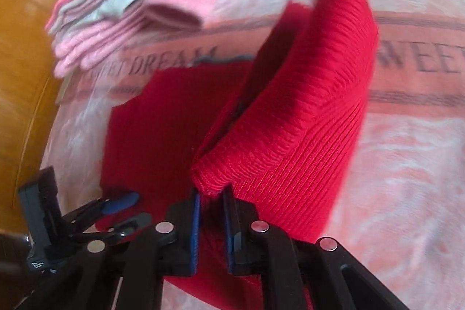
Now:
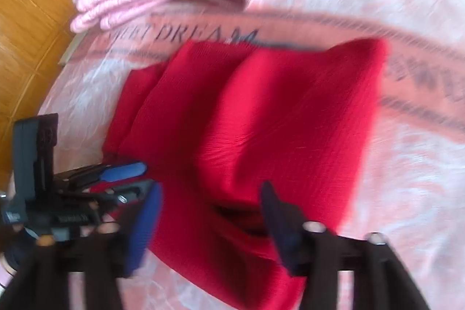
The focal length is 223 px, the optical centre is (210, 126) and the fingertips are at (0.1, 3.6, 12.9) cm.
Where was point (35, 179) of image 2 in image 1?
[47, 229]
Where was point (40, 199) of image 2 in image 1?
[55, 243]
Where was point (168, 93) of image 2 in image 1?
[146, 124]
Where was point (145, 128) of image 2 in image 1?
[131, 162]
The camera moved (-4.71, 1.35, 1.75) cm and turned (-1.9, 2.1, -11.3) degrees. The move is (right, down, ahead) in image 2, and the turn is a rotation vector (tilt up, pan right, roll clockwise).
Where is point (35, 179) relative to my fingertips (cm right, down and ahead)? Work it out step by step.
Match in image 1: (47, 229)
Lens distortion: too large to triangulate
Estimated depth ≈ 14.9 cm
Right of the camera ≈ -15.5 cm
Down from the camera ≈ 4.7 cm
From the fingertips = (right, down, depth) - fingertips = (-15.5, 4.7, 14.9) - (0.1, 3.6, 12.9) = (-15.6, 1.1, 2.0) cm
Would closing now pinch that exact spot? no
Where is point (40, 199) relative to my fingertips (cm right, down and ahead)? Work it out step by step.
Match in image 1: (55, 243)
Lens distortion: too large to triangulate
Estimated depth ≈ 15.0 cm
Right of the camera ≈ -15.3 cm
Down from the camera ≈ 6.5 cm
From the fingertips = (right, down, depth) - fingertips = (-15.3, 6.5, 15.0) - (0.1, 3.6, 12.9) = (-15.4, 2.9, 2.1) cm
Would closing now pinch that exact spot? no
